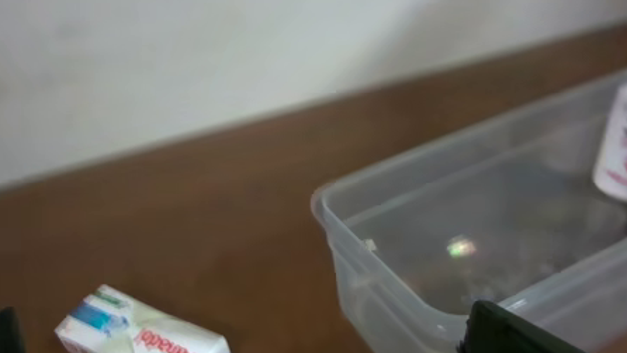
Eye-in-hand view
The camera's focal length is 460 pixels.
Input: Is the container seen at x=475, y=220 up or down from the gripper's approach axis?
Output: down
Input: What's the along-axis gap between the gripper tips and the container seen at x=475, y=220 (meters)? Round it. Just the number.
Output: 0.25
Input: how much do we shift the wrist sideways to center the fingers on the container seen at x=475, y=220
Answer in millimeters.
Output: right by 188
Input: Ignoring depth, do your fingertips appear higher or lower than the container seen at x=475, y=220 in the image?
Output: lower
